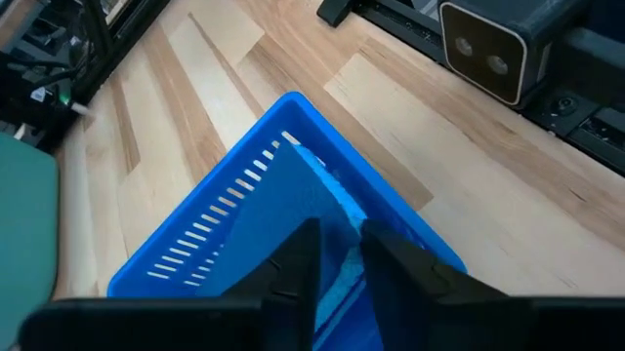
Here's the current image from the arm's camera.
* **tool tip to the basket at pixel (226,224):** 0.094 metres
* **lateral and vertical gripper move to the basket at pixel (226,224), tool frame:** left by 0.061 metres; down by 0.031 metres
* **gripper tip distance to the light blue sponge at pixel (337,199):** 0.012 metres
